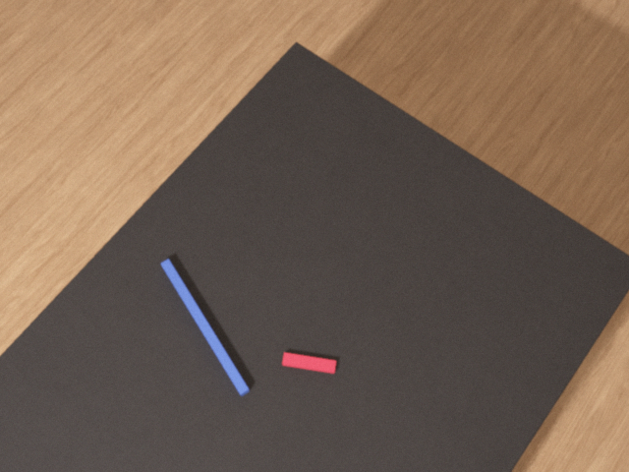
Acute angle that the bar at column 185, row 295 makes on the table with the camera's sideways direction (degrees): 57
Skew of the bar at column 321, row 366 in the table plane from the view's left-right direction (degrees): 8
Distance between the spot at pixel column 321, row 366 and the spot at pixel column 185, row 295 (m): 0.188
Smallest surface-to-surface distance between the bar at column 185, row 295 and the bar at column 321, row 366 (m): 0.050
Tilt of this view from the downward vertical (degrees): 22
